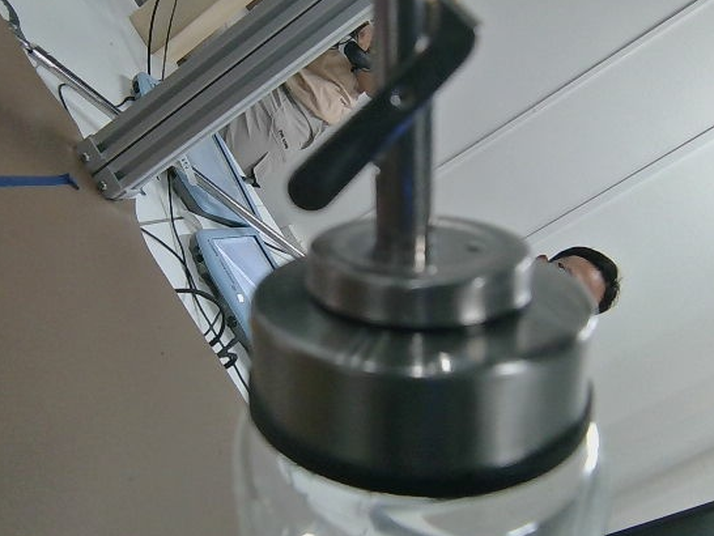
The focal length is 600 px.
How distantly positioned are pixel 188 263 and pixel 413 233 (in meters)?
0.689

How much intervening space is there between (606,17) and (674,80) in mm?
337

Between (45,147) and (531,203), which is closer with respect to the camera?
(45,147)

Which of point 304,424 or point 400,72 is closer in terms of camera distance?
point 400,72

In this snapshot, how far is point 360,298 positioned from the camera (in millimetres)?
225

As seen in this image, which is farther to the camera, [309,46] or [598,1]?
[598,1]

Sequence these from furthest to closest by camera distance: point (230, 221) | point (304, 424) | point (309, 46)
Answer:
1. point (230, 221)
2. point (309, 46)
3. point (304, 424)

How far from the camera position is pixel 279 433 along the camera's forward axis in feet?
0.775

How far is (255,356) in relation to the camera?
0.834 feet

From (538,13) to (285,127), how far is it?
122.5cm

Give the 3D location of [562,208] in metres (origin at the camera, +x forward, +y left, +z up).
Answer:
(2.345, -0.797, 0.231)

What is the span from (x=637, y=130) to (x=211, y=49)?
2096mm

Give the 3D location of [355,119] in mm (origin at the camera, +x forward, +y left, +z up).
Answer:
(207, 1, 51)

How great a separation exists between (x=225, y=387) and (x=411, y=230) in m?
0.423

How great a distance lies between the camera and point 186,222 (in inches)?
36.69

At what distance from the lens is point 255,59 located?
539 mm

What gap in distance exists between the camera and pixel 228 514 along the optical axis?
511mm

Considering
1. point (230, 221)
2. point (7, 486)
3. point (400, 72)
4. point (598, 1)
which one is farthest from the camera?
point (598, 1)

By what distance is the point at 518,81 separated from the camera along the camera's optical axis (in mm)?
2291

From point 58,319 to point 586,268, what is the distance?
4.222ft

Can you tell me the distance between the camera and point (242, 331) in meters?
0.862

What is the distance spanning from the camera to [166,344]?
0.559 m

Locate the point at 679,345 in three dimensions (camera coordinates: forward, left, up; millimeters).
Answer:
(2342, -1238, -299)
